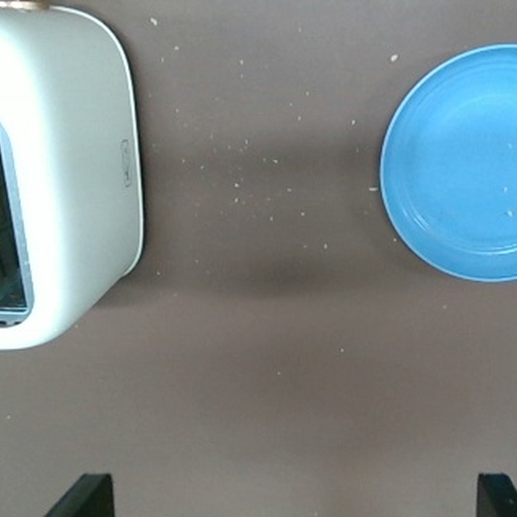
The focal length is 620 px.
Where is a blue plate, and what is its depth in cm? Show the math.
Position in the image: (501, 153)
Opposite edges: (501, 45), (501, 279)
Size in the image = 279 - 45 = 234 px
True size ≈ 19.8 cm
Depth = focal length * true size / size in the image = 620 * 19.8 / 234 = 52.5 cm
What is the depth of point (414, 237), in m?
0.533
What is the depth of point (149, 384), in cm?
61.2
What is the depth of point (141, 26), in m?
0.494
